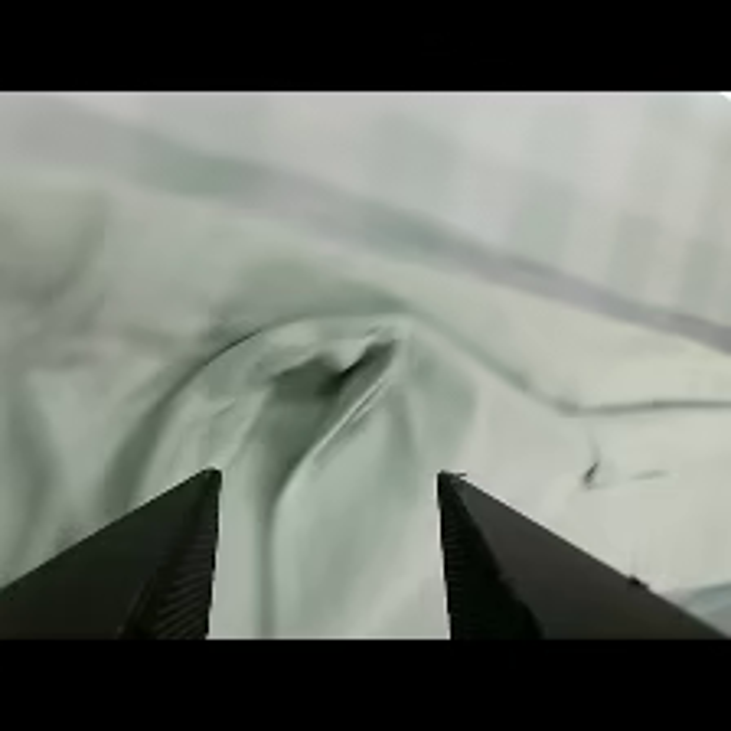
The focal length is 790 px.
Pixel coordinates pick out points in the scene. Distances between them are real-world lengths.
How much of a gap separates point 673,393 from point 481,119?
0.774ft

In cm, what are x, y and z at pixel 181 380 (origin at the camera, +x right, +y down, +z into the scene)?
(-4.5, 0.1, 22.1)

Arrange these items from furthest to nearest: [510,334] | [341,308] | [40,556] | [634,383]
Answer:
[634,383] > [510,334] > [341,308] > [40,556]

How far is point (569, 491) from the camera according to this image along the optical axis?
0.389 metres

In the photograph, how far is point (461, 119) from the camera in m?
0.268

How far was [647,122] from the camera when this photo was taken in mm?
347

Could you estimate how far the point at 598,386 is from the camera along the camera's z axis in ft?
1.249

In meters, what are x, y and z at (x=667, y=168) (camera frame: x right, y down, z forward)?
(0.154, -0.099, 0.369)

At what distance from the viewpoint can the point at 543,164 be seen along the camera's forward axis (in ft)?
0.999

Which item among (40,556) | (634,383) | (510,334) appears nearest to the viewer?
(40,556)

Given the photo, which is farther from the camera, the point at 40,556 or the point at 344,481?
the point at 344,481

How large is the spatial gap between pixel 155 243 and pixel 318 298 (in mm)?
60

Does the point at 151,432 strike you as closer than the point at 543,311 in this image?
Yes

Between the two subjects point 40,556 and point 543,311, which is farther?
point 543,311

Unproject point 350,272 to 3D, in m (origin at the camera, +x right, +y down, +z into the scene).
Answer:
(0.003, -0.034, 0.254)

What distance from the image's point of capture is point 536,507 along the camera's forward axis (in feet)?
1.223

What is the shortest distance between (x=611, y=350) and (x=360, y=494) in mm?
165

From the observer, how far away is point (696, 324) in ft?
1.427

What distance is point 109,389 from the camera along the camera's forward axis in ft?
0.680

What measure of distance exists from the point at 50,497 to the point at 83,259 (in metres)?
0.063

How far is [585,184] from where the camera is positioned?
12.90 inches

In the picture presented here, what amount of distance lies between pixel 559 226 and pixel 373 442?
4.83 inches
